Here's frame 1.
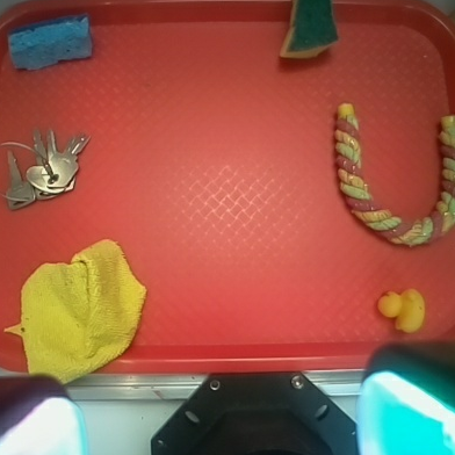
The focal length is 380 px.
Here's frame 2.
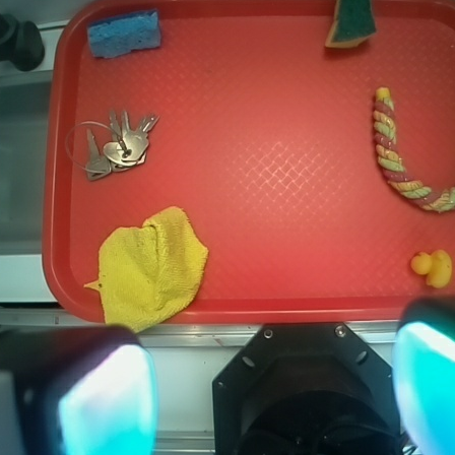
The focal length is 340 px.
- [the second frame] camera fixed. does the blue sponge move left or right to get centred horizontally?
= right
